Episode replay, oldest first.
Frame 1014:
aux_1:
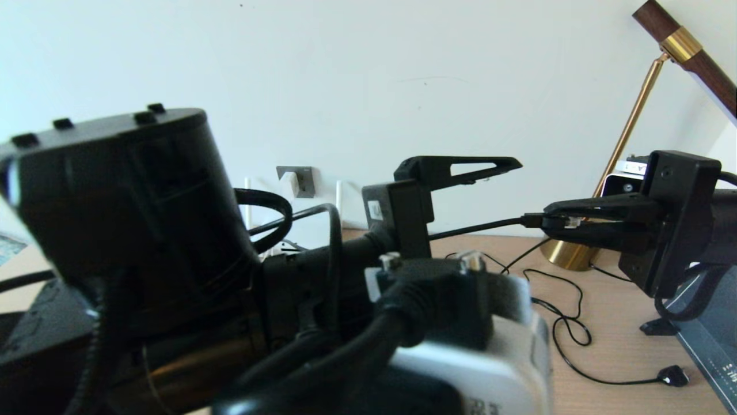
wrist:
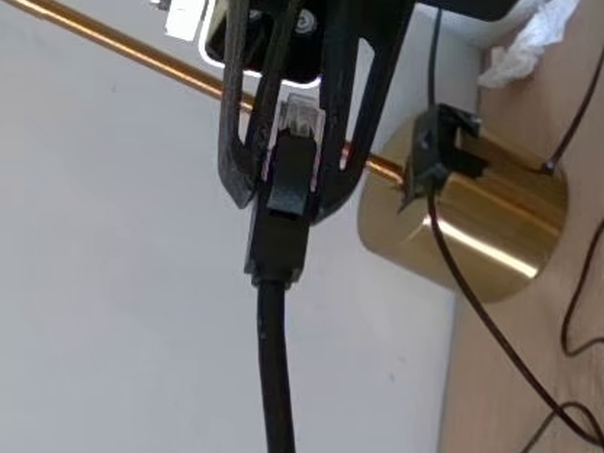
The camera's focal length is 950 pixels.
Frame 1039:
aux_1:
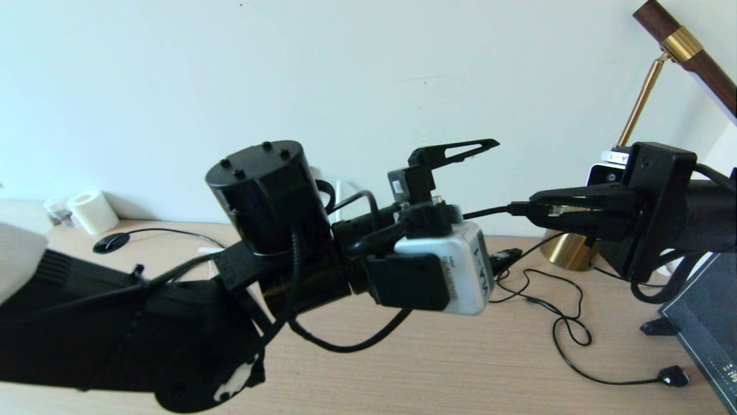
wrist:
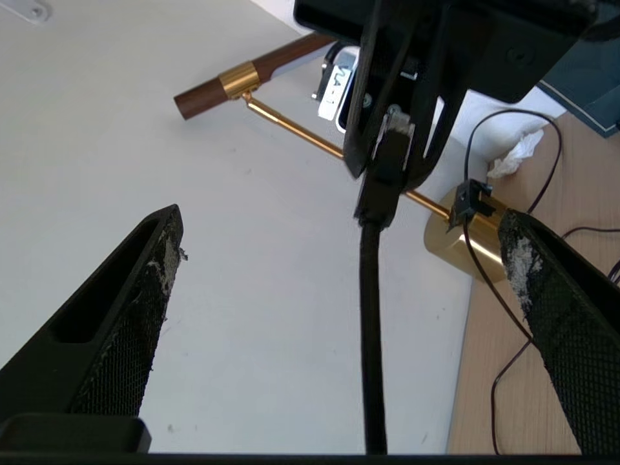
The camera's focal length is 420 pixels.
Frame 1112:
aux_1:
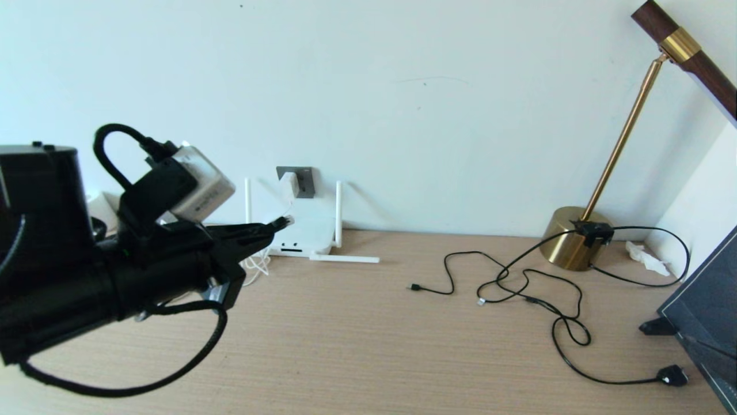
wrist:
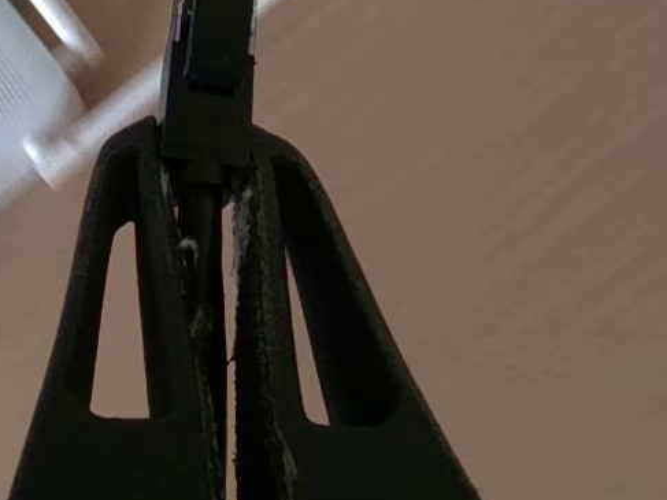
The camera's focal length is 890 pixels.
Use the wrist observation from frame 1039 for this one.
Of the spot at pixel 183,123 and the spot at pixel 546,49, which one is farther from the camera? the spot at pixel 183,123
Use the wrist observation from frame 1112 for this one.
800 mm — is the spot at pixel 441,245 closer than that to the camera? yes
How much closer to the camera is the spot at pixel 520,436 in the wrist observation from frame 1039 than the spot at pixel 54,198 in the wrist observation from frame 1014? 170 mm
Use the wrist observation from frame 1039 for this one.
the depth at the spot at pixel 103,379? roughly 77 mm
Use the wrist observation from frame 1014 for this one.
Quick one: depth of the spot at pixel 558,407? roughly 608 mm
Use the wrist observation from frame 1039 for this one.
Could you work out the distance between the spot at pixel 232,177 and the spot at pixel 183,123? roughly 103 mm
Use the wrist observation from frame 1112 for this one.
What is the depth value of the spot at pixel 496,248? roughly 433 mm
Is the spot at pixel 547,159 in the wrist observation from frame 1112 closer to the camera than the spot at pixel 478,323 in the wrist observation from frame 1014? yes
